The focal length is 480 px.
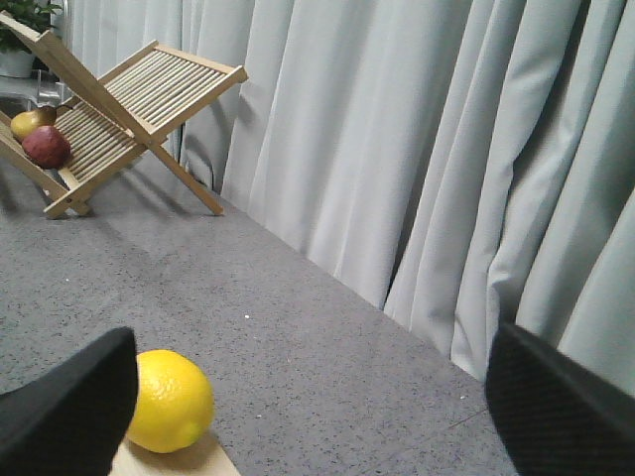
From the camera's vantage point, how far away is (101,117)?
3.144 ft

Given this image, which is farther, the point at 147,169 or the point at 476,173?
the point at 147,169

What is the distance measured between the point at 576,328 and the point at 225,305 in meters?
0.396

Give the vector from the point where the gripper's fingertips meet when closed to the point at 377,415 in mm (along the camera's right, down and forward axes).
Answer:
(55, 154, 366)

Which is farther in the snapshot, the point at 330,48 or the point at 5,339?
the point at 330,48

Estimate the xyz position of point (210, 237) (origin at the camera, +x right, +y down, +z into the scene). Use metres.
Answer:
(-0.185, 0.017, 0.816)

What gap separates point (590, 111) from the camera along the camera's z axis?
45.5 cm

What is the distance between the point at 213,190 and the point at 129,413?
0.985m

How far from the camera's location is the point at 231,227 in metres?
0.876

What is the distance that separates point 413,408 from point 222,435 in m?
0.200

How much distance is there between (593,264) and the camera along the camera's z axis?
18.87 inches

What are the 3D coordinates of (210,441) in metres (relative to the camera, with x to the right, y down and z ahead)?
(-0.086, 0.166, 0.380)

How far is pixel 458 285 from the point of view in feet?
1.995

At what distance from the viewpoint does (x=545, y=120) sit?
51.7 centimetres

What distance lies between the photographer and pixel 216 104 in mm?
1017

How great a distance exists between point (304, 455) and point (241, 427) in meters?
0.060

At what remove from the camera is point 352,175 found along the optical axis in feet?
2.475

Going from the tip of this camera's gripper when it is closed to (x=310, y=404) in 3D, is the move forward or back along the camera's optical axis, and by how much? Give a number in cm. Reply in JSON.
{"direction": "forward", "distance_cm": 36.1}

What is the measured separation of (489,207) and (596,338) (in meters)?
0.163

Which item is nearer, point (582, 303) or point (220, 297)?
point (582, 303)

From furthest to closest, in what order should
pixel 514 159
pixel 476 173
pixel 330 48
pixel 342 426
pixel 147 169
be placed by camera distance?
pixel 147 169, pixel 330 48, pixel 476 173, pixel 514 159, pixel 342 426

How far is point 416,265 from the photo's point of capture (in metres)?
0.636

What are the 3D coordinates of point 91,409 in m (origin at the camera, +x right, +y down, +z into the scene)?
(-0.044, 0.035, 0.093)

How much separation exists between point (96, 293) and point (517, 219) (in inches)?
19.18

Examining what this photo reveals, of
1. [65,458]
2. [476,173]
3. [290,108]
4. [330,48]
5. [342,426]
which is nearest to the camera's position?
[65,458]

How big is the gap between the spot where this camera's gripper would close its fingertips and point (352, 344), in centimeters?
49.1

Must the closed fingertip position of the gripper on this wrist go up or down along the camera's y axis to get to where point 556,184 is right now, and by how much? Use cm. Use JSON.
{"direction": "up", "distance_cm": 7.3}
